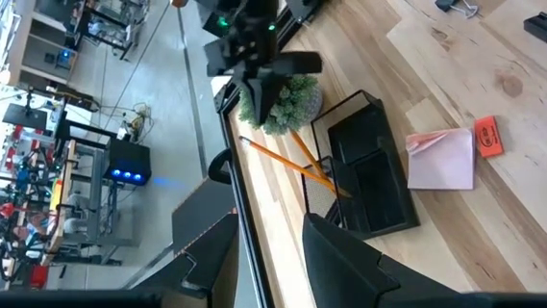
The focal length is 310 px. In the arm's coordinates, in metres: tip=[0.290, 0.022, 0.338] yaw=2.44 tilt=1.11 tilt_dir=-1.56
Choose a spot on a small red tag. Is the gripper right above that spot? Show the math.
Small red tag: at (486, 137)
Where the gripper would land: (545, 279)
Offset right in the image ≈ -0.004 m
Offset up in the image ≈ 0.160 m
Image right, in the arm's axes = (cos(yaw), sin(yaw)) = (cos(2.44), sin(2.44)) = (-0.764, 0.645)
Image up, in the arm's axes = (-sin(yaw), cos(yaw)) = (-0.645, -0.764)
Move = offset right · image right + offset up · image up = -0.004 · (-0.764, 0.645) + 0.160 · (-0.645, -0.764) = (-0.100, -0.125) m
Target = tip + move = (0.290, 0.022) + (-0.100, -0.125) = (0.190, -0.103) m
Distance to move = √((-0.100)² + (-0.125)²) = 0.160 m
Lined up (within 0.02 m)? 0.160 ≥ 0.02, so no
